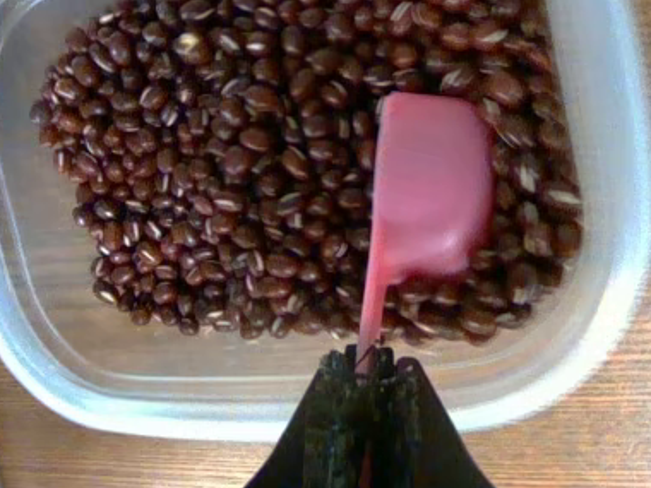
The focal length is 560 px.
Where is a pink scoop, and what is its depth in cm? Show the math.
Location: (430, 184)
Endpoints: (372, 225), (482, 235)
Span in the image = sqrt((482 - 372)**2 + (235 - 225)**2) = 110 px
Real span ~ 2.3 cm
Distance from the camera = focal length * real span / span in the image = 560 * 2.3 / 110 = 11.7 cm
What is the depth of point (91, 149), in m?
0.156
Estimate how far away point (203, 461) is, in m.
0.222
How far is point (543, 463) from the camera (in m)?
0.174
